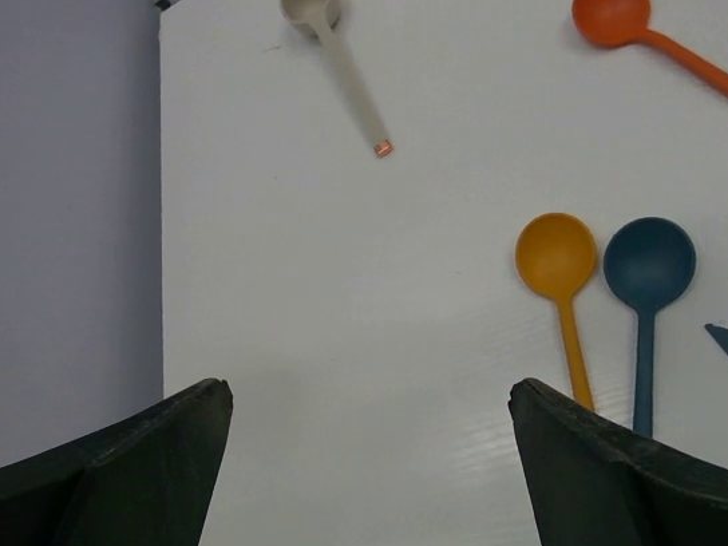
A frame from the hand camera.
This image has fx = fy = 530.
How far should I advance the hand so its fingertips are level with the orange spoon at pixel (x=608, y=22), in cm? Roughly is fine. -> Looks like 25 cm.
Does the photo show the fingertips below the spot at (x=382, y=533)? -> No.
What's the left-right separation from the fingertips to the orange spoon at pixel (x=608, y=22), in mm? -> I'd say 136 mm to the right.
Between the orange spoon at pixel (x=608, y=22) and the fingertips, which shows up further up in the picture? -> In the picture, the orange spoon at pixel (x=608, y=22) appears further up.
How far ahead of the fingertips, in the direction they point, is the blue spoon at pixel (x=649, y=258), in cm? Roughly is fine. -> 11 cm forward.
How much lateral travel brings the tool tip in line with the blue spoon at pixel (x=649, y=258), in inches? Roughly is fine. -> 5 in to the right to line up with the blue spoon at pixel (x=649, y=258).
